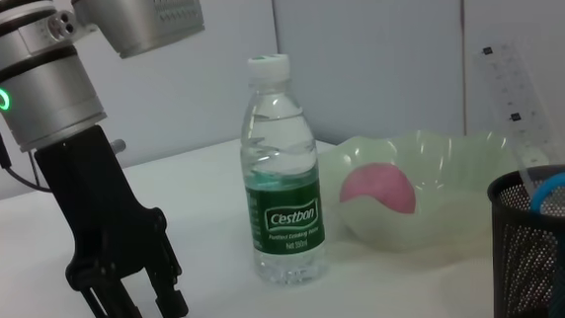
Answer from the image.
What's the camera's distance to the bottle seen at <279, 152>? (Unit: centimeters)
about 44.2cm
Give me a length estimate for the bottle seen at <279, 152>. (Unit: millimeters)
about 178mm
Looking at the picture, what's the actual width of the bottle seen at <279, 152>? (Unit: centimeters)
about 5.7cm
